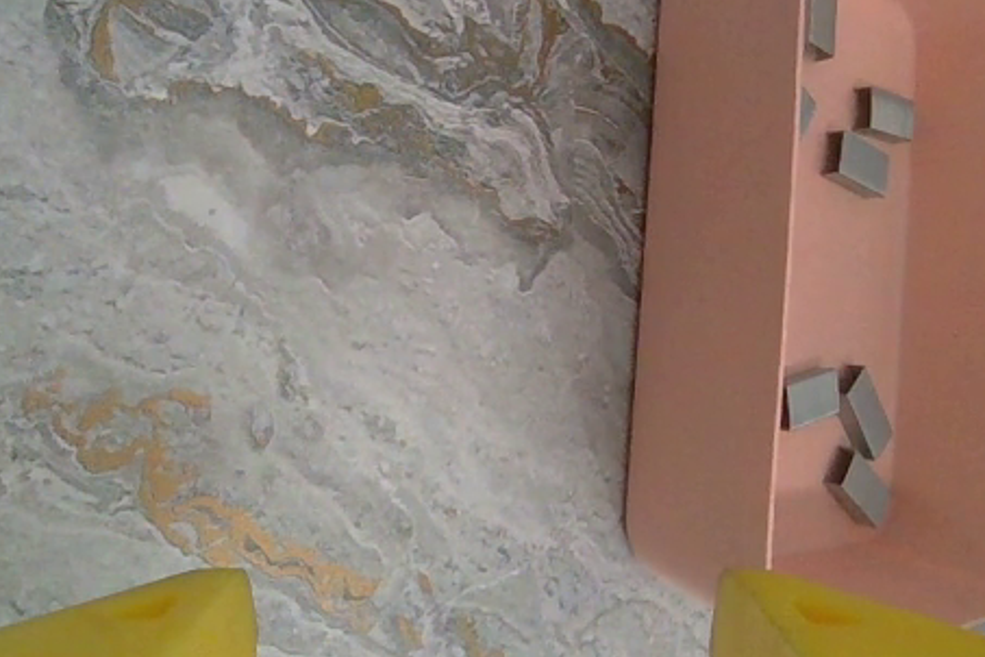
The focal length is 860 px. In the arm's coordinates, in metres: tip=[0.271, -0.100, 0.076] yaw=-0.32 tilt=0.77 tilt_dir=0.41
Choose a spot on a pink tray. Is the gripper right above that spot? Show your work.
Pink tray: at (931, 283)
Spot straight below the gripper: (258, 513)
Error right in the picture ≈ 0.210 m
Error up in the picture ≈ 0.045 m
Picture right, in the arm's axes = (cos(yaw), sin(yaw)) = (cos(-0.32), sin(-0.32)) = (0.949, -0.315)
Picture up, in the arm's axes = (-sin(yaw), cos(yaw)) = (0.315, 0.949)
Move = error right * picture right + error up * picture up = 0.210 * (0.949, -0.315) + 0.045 * (0.315, 0.949) = (0.213, -0.023) m
Goal = tip + move = (0.271, -0.100) + (0.213, -0.023) = (0.484, -0.123) m
Length of the move = sqrt(0.213^2 + (-0.023)^2) = 0.214 m
Lined up (within 0.02 m)? 0.214 >= 0.02, so no
